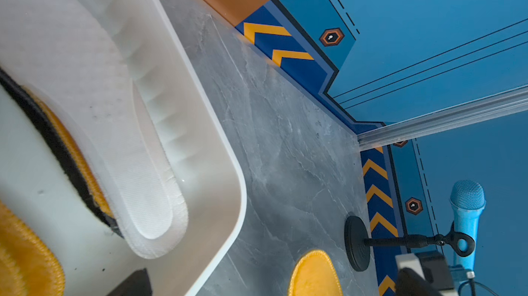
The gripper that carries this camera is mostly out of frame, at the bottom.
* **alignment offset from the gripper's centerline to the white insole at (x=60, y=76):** left: 153 mm; up: 46 mm
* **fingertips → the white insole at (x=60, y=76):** 199 mm
